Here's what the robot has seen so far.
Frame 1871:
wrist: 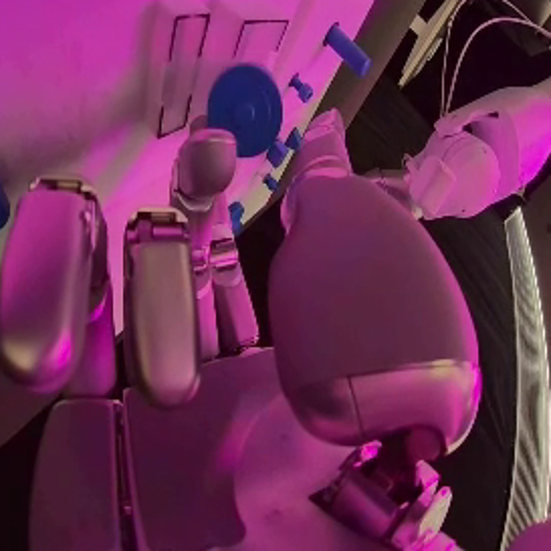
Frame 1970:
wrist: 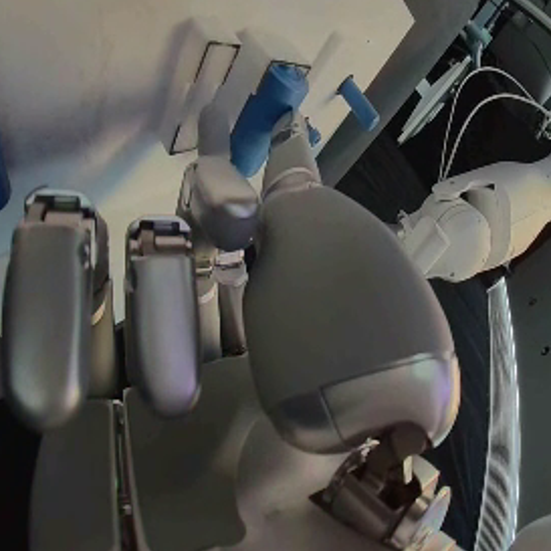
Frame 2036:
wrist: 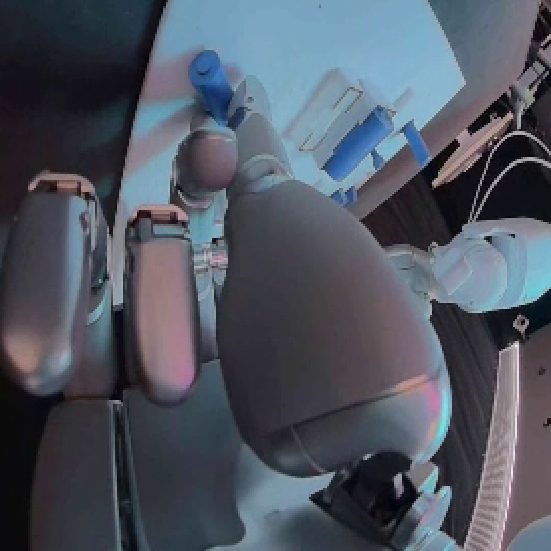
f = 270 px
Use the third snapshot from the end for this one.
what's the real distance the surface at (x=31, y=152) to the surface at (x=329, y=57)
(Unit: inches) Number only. 10.3
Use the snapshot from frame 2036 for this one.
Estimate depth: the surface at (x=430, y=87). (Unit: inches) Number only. 9.1
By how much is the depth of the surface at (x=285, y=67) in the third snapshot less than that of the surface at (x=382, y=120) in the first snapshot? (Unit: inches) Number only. 69.5
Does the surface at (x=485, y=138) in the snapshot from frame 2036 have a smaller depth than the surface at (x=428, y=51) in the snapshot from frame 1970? No
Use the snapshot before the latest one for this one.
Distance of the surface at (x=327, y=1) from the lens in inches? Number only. 4.7
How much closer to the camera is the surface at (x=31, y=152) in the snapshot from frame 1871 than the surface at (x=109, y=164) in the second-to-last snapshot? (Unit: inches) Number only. 1.5
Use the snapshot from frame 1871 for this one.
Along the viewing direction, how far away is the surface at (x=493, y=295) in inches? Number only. 71.9
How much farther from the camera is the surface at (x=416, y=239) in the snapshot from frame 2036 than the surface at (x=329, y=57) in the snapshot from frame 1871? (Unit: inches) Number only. 71.0
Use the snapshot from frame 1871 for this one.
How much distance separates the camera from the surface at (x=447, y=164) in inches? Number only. 11.0
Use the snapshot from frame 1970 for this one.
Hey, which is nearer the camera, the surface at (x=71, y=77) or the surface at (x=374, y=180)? surface at (x=71, y=77)
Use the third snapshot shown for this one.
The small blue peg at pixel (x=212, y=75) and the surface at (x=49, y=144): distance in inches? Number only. 3.1
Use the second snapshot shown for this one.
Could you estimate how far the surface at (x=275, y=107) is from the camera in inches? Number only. 4.7
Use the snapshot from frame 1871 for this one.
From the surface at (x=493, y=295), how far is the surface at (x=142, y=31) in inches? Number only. 99.5
